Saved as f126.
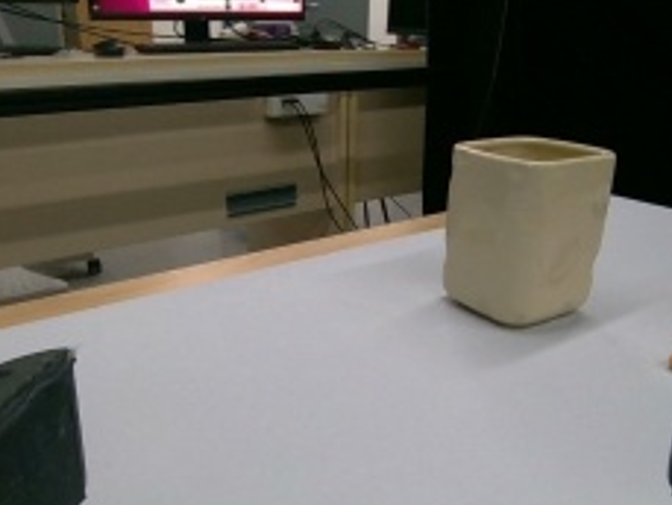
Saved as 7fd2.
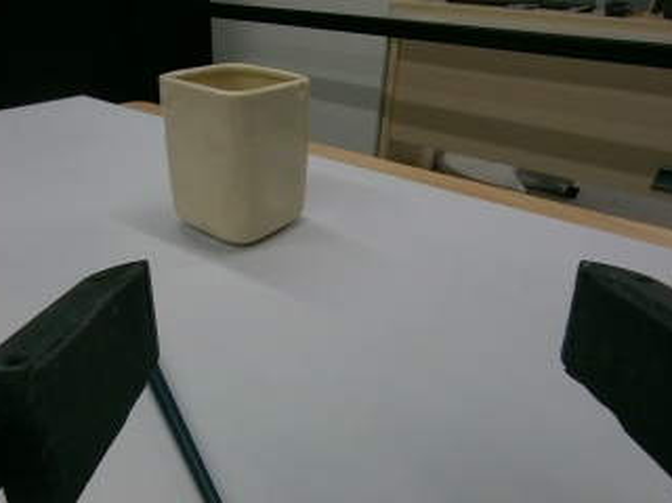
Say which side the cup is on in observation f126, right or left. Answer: right
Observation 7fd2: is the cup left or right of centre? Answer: left
